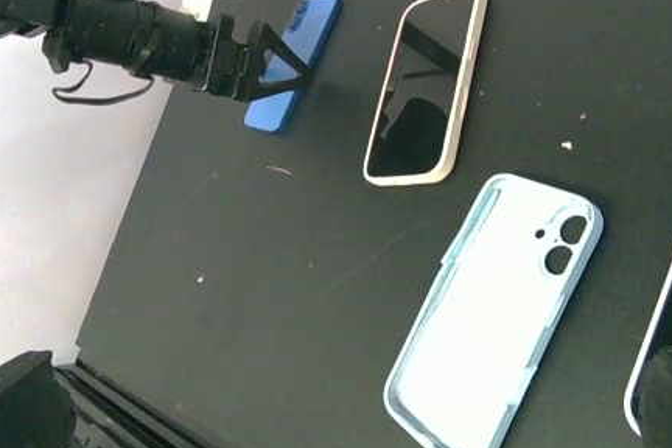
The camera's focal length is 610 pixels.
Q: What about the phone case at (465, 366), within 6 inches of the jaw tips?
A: No
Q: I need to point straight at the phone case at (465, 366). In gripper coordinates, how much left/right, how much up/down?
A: 2.5 inches to the right; 6.5 inches down
